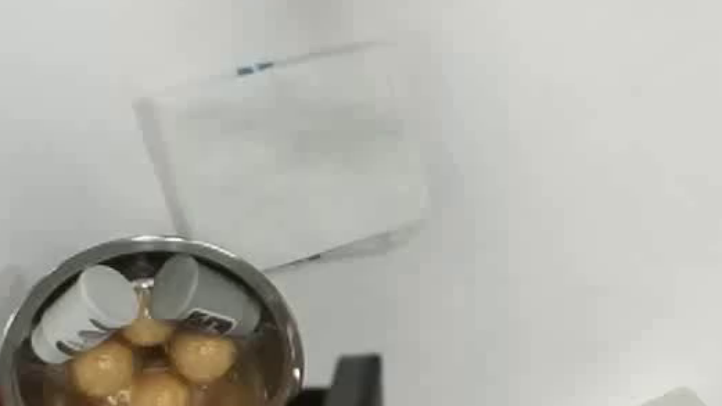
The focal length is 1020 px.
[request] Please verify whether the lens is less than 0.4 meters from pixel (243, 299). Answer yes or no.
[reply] No.
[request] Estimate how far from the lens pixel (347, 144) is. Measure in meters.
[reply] 0.731 meters.
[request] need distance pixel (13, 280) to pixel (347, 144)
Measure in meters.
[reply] 0.247 meters.
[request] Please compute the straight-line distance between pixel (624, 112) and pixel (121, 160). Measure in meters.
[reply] 0.365 meters.
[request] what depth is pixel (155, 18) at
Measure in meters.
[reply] 0.690 meters.
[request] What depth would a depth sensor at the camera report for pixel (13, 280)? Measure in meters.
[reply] 0.725 meters.
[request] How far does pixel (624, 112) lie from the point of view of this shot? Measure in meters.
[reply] 0.761 meters.
